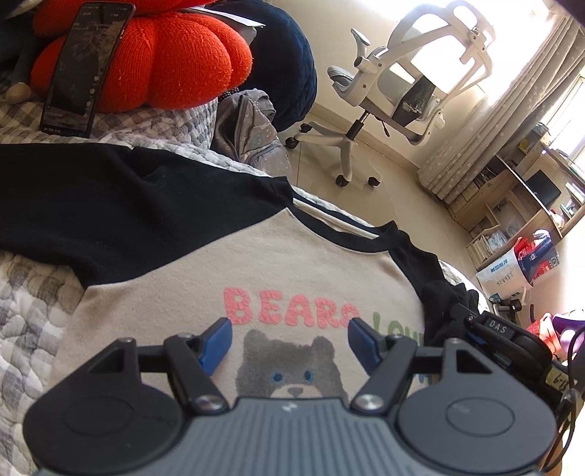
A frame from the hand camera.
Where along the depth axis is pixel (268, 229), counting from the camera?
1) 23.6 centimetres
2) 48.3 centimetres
1) 23.6 centimetres
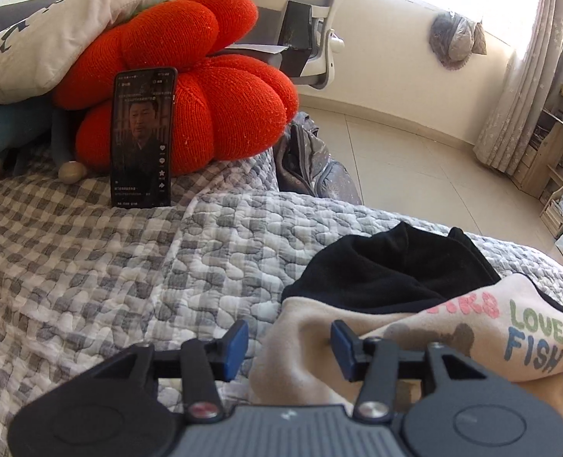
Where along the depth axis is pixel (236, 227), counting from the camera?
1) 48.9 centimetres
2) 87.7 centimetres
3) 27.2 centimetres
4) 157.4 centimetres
3) 27.2 centimetres
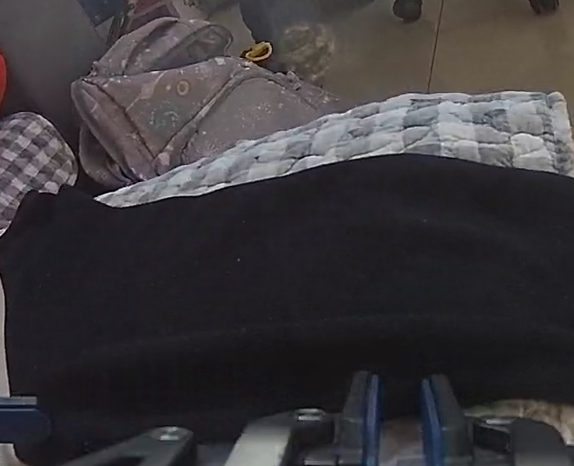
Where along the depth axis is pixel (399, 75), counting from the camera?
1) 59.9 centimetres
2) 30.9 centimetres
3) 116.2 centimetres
3) 116.2 centimetres
